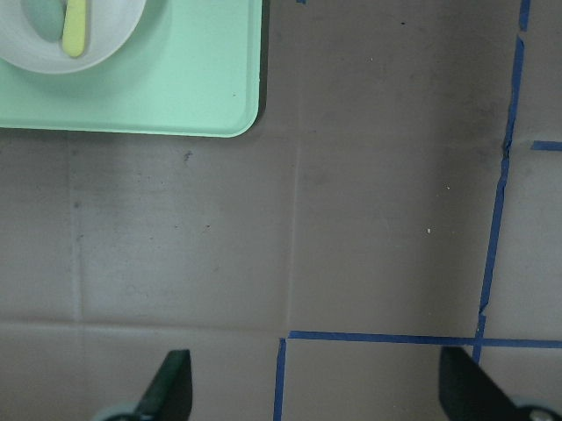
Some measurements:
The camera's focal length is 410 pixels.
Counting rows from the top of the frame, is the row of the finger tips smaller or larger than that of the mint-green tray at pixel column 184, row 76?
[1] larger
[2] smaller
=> [1]
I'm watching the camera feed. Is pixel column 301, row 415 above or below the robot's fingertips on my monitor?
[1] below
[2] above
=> [1]
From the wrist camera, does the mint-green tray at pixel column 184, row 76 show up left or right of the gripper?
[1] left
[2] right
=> [1]
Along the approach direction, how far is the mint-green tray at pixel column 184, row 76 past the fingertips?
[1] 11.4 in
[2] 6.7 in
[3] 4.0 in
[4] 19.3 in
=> [1]
